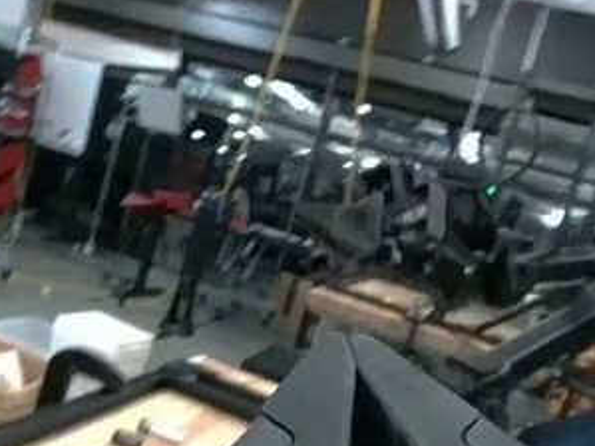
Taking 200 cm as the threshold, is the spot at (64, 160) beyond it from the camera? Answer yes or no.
yes
